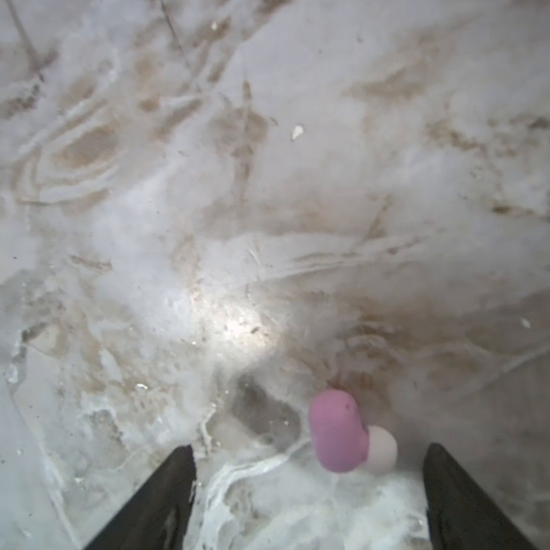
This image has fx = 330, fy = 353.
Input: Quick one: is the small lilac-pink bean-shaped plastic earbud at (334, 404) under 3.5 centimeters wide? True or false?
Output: true
